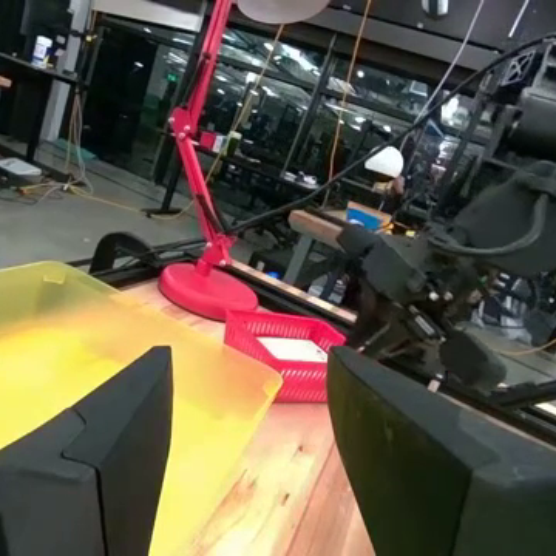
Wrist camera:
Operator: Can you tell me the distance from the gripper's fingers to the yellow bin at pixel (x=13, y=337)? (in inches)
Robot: 15.1 in in a straight line.
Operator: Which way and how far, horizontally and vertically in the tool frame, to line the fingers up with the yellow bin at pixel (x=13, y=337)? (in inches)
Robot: Move 7.3 in to the left and 5.6 in down.
